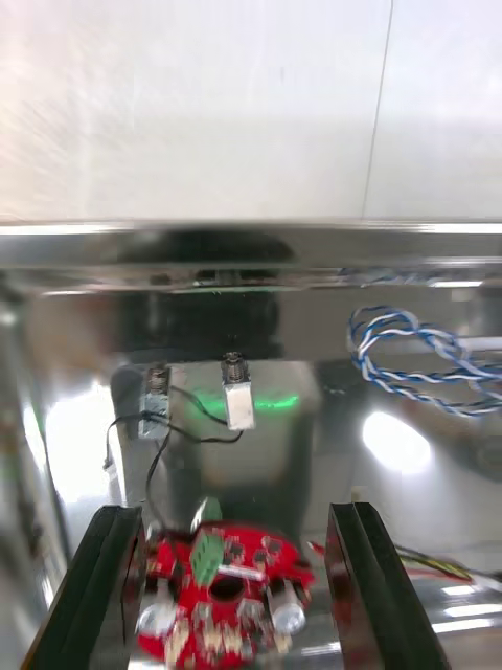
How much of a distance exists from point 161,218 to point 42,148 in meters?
0.042

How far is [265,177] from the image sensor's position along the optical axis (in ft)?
0.451

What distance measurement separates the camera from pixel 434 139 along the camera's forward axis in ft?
0.453

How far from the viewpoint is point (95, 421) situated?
16.6 cm

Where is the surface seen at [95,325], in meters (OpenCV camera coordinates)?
(-0.053, 0.000, 0.150)

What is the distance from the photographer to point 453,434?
190 mm

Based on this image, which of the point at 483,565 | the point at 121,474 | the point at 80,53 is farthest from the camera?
the point at 483,565

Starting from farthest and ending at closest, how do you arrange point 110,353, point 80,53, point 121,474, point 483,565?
point 483,565, point 121,474, point 110,353, point 80,53

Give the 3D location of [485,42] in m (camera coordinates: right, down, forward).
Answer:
(0.077, -0.089, 0.128)

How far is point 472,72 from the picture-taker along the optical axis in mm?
131

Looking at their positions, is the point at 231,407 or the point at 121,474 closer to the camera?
the point at 231,407

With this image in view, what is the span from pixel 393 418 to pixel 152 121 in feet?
0.498

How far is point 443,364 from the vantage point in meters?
0.173

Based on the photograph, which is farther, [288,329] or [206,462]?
[206,462]

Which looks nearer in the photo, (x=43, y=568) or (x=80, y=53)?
(x=80, y=53)

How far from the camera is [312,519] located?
202 millimetres

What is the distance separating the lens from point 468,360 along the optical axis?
0.569 ft

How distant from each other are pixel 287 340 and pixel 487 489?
140 mm

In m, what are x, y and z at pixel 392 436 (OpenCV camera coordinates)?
(0.069, 0.050, 0.186)

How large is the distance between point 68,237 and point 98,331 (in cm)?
5.0

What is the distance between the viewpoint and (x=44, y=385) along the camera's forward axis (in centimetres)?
15.8

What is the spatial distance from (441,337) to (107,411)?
0.140 m

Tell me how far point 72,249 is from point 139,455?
0.328ft
